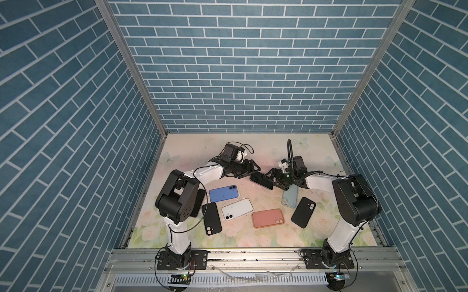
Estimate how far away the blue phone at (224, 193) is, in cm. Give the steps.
Actual span: about 15.4 cm
Edge pixels: (209, 196), (238, 190)
Span in pixels = sqrt((238 - 209)^2 + (196 - 190)^2) = 30 px
Focal length: about 180 px
Distance from the camera = focal length * actual span / span in pixels = 180 * 15.4 / 30 = 92.4 cm
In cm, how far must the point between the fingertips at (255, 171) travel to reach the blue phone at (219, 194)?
23.0
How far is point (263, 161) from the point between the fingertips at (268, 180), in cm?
15.8
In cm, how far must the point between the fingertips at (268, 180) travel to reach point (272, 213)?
16.6
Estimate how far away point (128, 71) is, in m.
0.90
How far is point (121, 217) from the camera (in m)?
0.83
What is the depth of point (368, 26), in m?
0.79
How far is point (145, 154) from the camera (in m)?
1.05
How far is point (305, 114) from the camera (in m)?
1.16
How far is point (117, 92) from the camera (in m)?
0.81
